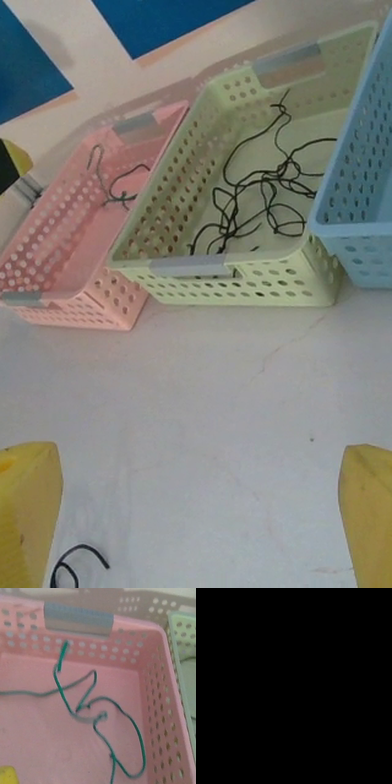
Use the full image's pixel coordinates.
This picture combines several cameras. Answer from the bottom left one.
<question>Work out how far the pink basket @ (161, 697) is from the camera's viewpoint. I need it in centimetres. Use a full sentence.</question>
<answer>The z-distance from the camera to the pink basket @ (161, 697) is 25.2 centimetres.</answer>
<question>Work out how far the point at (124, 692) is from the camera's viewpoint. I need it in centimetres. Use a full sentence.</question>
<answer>The z-distance from the camera to the point at (124, 692) is 31.0 centimetres.</answer>
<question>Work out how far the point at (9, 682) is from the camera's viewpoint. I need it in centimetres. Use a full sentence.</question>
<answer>The z-distance from the camera to the point at (9, 682) is 29.3 centimetres.</answer>
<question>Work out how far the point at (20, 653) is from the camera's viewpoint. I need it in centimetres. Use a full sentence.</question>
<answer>The z-distance from the camera to the point at (20, 653) is 31.4 centimetres.</answer>
